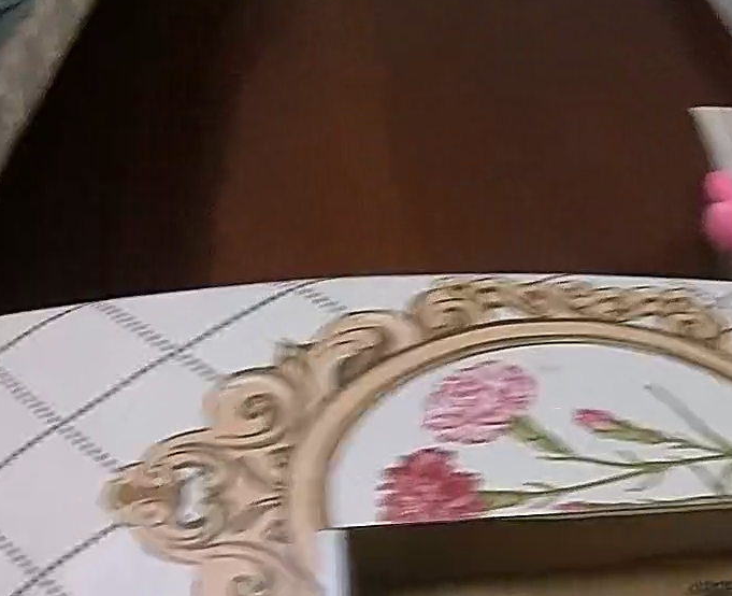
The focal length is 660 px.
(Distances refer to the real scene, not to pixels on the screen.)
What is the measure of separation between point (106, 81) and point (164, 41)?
14.6cm

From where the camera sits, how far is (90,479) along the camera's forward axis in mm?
258

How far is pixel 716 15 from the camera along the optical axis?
124.5cm

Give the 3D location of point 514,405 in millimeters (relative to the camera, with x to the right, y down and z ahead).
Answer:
(63, 45, 275)

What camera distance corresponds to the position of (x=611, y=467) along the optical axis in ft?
0.84

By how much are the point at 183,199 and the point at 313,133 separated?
22.8 cm

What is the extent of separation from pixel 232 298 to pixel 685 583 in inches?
9.31

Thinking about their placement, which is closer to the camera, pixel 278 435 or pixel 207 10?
pixel 278 435

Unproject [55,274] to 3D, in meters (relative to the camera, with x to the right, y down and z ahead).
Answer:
(-0.450, -0.055, 0.883)

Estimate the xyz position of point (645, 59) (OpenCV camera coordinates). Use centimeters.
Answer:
(53.6, -51.9, 122.3)

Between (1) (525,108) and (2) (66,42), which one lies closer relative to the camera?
(2) (66,42)

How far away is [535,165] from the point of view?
3.311 feet

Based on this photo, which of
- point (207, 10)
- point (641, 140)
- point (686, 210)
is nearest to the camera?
point (686, 210)

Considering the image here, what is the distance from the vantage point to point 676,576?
22.6 centimetres

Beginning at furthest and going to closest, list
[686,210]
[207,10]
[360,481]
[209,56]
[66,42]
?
1. [207,10]
2. [209,56]
3. [686,210]
4. [66,42]
5. [360,481]

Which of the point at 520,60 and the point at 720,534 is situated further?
the point at 520,60

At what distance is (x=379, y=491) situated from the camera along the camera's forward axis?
25.4 centimetres

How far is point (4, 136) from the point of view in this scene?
18.05 inches

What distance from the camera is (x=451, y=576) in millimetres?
219

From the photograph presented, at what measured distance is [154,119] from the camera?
1.07 metres

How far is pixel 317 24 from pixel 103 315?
1.08 metres

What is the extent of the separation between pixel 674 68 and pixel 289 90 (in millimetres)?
766

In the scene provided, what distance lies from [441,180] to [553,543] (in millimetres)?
824
